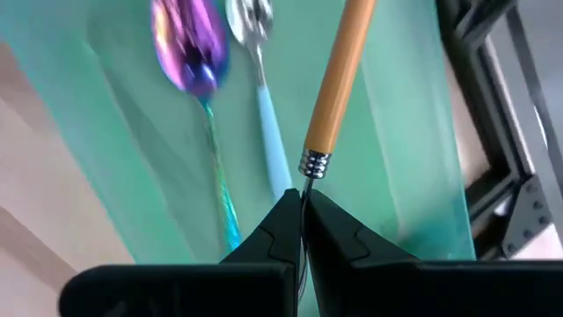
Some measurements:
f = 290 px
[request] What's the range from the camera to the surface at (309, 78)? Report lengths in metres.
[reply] 0.205 m
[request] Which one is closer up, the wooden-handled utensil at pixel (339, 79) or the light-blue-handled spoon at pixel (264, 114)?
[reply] the wooden-handled utensil
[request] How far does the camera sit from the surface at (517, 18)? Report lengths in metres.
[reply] 0.221 m
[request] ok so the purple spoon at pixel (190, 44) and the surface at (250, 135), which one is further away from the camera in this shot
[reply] the surface at (250, 135)
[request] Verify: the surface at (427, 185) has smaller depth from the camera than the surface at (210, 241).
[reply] no
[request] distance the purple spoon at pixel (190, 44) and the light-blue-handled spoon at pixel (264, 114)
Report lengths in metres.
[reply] 0.064 m
